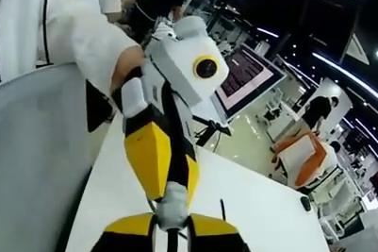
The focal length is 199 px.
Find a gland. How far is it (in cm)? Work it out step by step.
Position in the image: (172, 206)
Edges: (156, 206), (187, 206)
Apparent span = 187 - 156 = 31 px
Physical span: about 1.9 cm
Depth = focal length * physical span / apparent span = 199 * 1.9 / 31 = 12.2 cm
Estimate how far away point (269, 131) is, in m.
3.99
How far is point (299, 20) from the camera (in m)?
0.43
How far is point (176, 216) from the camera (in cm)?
10.9
